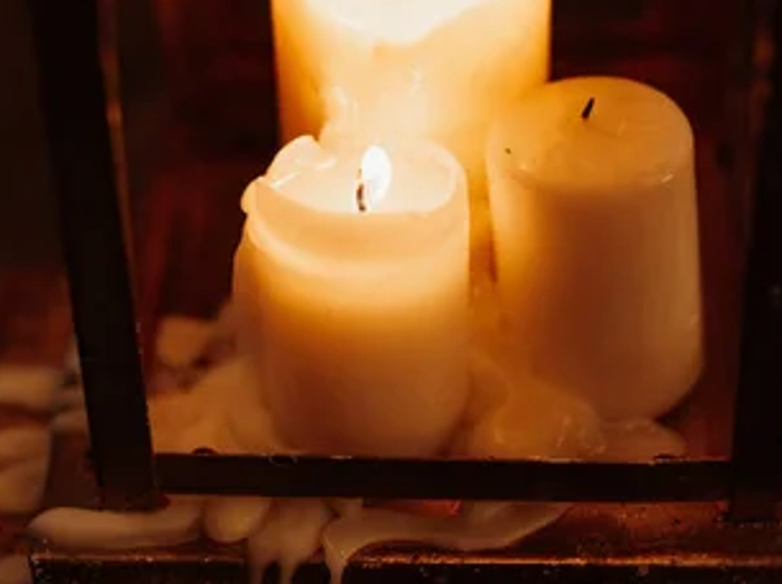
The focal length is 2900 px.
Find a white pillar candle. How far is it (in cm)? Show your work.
Location: (598, 242)
Endpoints: (575, 80), (626, 416)
Size in pixels = √((626 - 575)² + (416 - 80)²) = 340 px
Real size ≈ 10.9 cm
Distance from the camera = focal length · real size / size in pixels = 2900 · 10.9 / 340 = 93.0 cm
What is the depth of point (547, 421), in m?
0.948
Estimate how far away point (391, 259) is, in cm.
90.7
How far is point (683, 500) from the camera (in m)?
0.929
